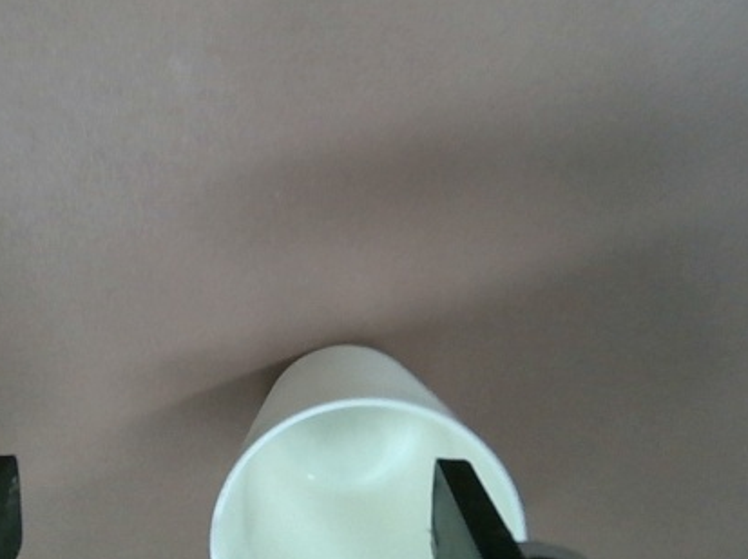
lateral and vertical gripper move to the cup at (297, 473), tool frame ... right: 2.0 centimetres, down: 3.1 centimetres
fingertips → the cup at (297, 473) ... 9.0 centimetres
